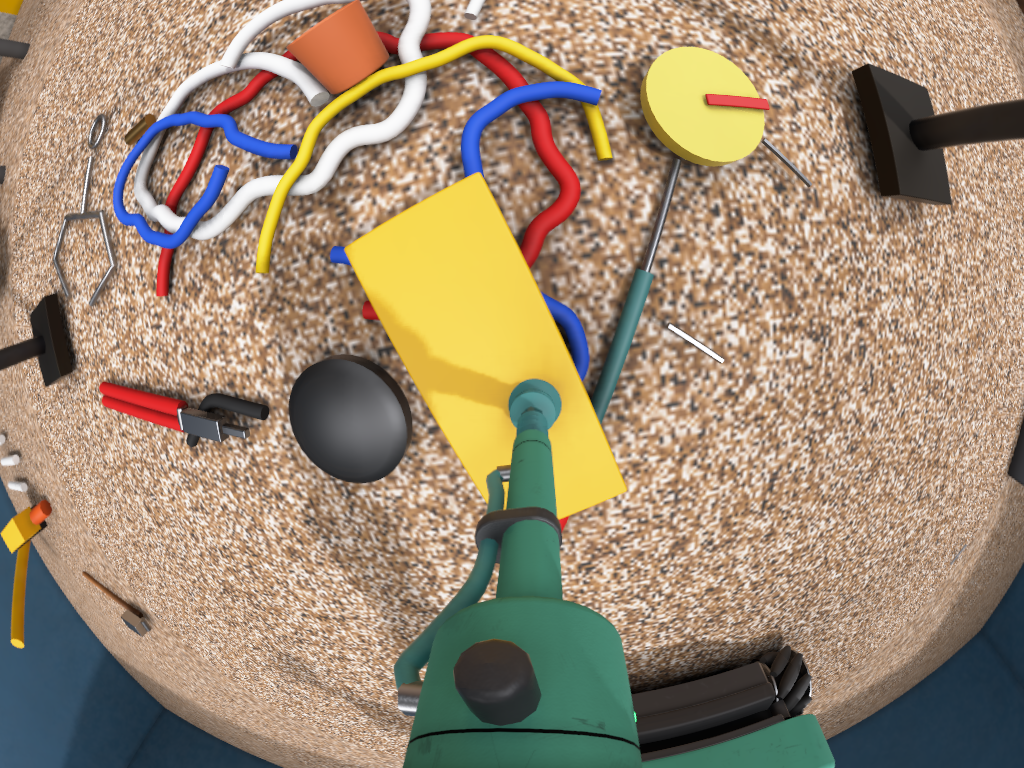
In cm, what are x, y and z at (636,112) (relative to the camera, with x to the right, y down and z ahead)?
(10.2, -22.2, 25.3)

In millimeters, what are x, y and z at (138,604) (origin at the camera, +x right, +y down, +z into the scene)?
(-1006, 594, 574)

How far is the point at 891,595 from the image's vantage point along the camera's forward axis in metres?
0.422

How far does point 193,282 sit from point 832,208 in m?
0.660

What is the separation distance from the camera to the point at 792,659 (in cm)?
38.8

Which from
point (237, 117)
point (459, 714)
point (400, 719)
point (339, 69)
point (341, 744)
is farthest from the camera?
point (341, 744)

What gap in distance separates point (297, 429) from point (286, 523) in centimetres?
16.3

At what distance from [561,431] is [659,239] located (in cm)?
17.2

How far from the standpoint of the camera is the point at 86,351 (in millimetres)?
350

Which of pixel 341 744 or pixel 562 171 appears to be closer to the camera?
pixel 562 171

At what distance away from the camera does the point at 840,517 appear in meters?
0.361

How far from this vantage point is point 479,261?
204 mm

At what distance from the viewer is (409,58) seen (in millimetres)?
223

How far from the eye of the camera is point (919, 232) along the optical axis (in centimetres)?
24.7

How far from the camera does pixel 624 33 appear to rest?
0.749ft

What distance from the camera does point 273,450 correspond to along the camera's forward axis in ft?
1.204

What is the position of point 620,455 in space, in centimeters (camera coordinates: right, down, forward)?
(10.0, 6.6, 34.5)

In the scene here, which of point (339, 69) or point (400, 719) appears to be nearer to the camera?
point (339, 69)

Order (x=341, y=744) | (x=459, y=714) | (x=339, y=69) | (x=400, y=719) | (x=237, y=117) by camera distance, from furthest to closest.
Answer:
(x=341, y=744), (x=400, y=719), (x=237, y=117), (x=339, y=69), (x=459, y=714)

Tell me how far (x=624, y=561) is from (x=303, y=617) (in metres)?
0.477

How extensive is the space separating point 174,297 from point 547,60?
44.8 centimetres

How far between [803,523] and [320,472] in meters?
0.567

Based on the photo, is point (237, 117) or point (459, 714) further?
point (237, 117)
